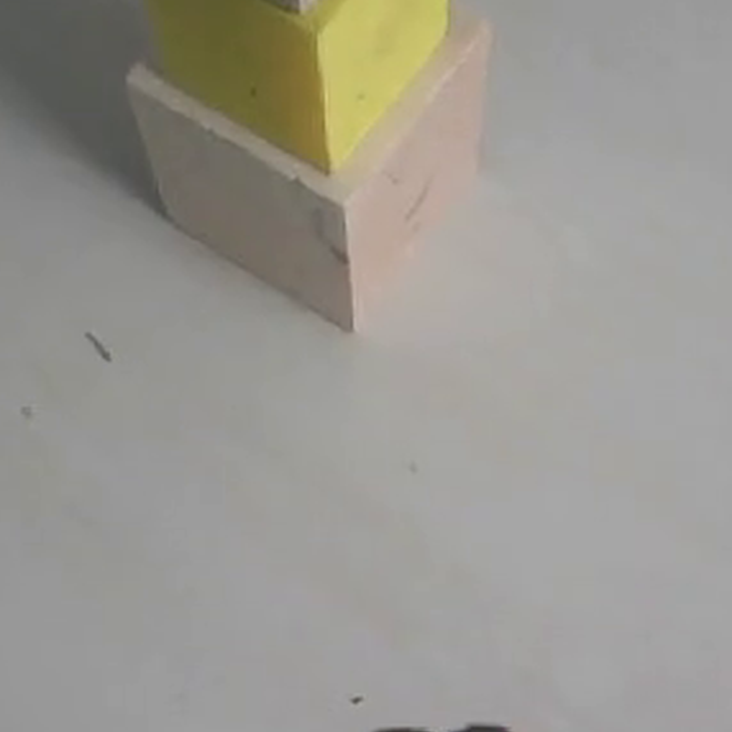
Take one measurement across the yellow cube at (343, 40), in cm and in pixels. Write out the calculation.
Actual span: about 8.3 cm
Endpoints: (156, 51), (445, 35)
Span in pixels = sqrt((445 - 156)^2 + (51 - 35)^2) = 289 px
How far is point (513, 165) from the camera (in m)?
0.458
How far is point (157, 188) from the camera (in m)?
0.426
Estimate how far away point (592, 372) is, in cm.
42.9
